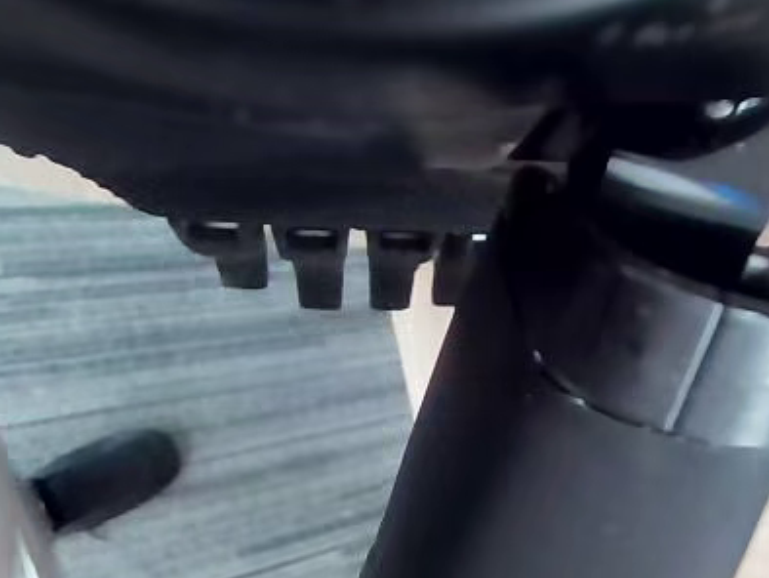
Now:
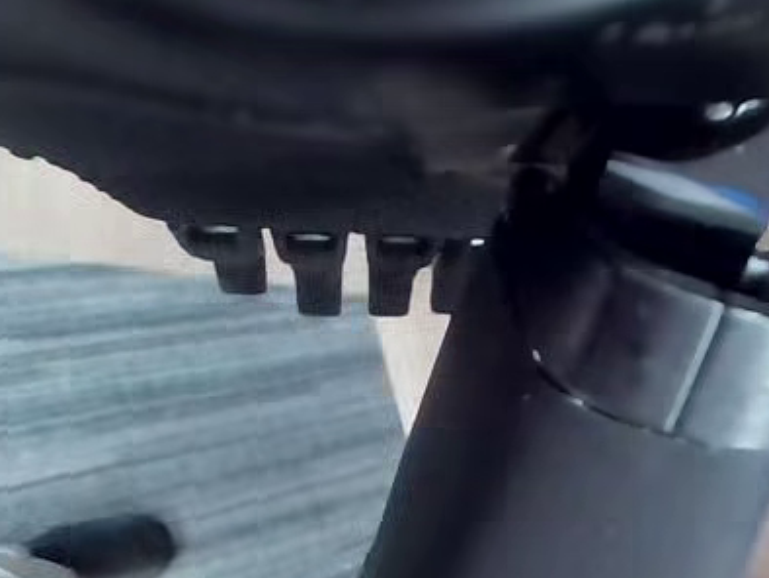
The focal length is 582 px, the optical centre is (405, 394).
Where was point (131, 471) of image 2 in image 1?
[142, 413]
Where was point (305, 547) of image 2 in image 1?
[308, 495]
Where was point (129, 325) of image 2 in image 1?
[141, 268]
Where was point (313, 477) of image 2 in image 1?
[317, 428]
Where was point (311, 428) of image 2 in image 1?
[317, 380]
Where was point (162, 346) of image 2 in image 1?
[174, 292]
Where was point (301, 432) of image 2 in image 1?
[307, 383]
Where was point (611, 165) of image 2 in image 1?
on the gripper
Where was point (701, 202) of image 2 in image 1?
on the gripper
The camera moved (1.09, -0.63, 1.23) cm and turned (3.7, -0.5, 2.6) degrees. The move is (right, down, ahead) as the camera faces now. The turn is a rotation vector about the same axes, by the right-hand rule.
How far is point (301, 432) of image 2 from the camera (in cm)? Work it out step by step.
Match in image 1: (307, 383)
Lens distortion: small
Without the rotation = (307, 383) rotated by (-3.7, 0.5, -2.6) degrees = (313, 425)
Parallax in x = 313 - 301 = 12 px
Pixels from centre = 313 - 405 = -92 px
Depth = (focal length * move right - pixels from centre * move ahead) / parallax = (582 * 1.09 - (-92) * 1.23) / 12 = (634.38 - (-113.16)) / 12 = 747.54 / 12 = 62.3 cm
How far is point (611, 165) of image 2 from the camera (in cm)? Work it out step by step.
Match in image 1: it moves with the camera, so can't triangulate
Estimated depth ~ 4.9 cm
